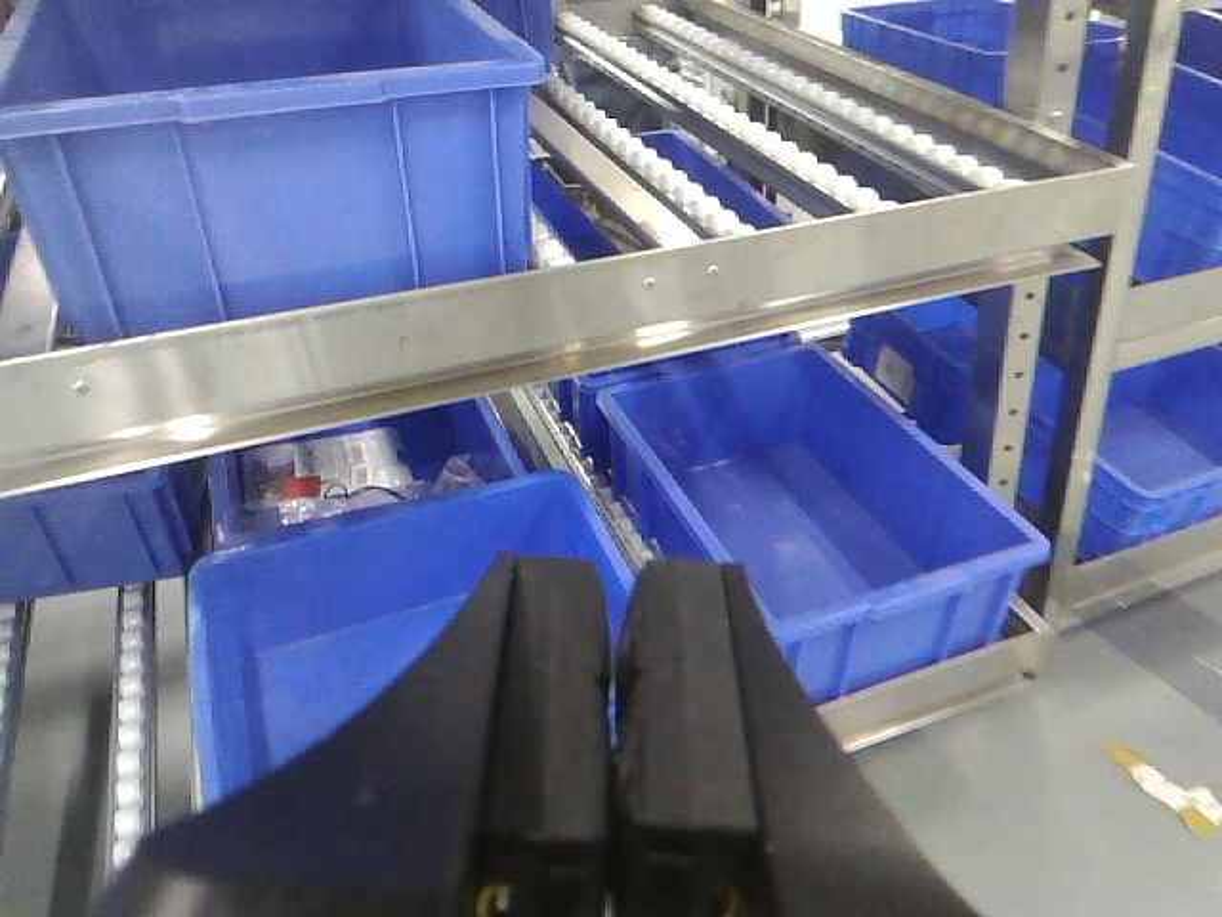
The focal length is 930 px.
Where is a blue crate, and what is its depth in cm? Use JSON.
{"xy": [766, 463], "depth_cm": 136.3}
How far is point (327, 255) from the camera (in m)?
0.676
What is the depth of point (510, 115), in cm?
66.7
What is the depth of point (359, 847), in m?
0.061
